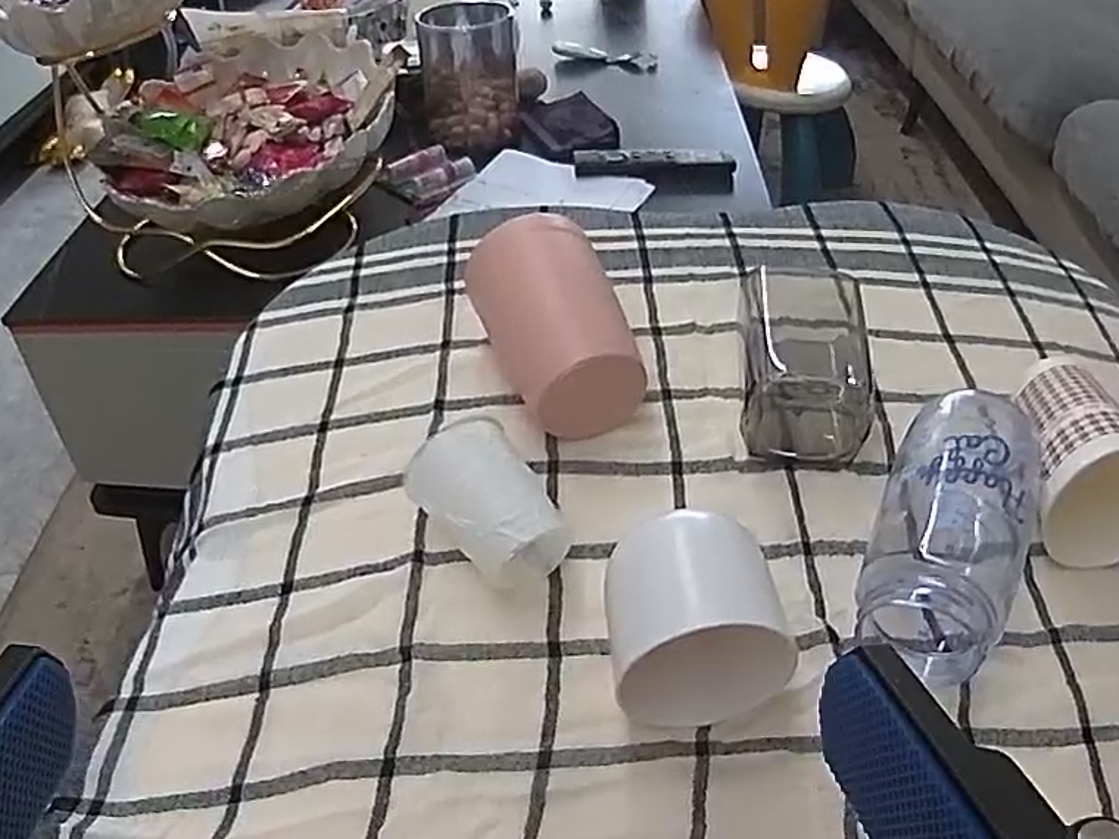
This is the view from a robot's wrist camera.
(1) In the real world, how wide is the pink cup at (535, 283), in meters? Digits only.
Solution: 0.066
(2) How far off is the patterned paper cup at (1107, 496) from the pink cup at (535, 283), in meters? Digits only.
Solution: 0.295
(3) How far away does the white cup at (698, 635) sit from the point where this was shot, in meters? Digits only.
Solution: 0.287
(4) how long the pink cup at (535, 283) in real life
(Unit: meters) Digits only.
Solution: 0.121
